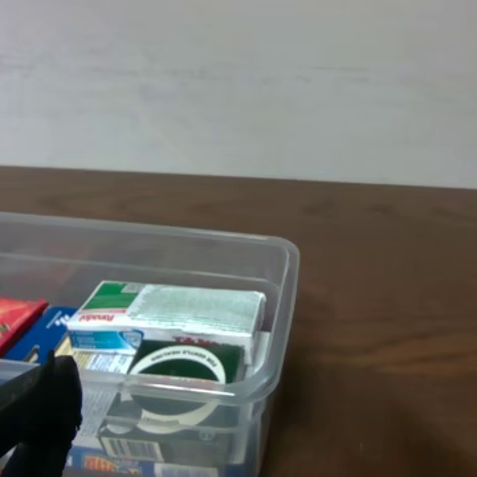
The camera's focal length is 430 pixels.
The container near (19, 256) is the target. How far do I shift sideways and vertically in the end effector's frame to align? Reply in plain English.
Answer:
It's 20.2 cm to the left and 7.2 cm down.
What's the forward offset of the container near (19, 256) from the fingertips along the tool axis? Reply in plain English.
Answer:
Still 20.6 cm.
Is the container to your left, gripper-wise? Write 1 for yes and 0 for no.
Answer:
1
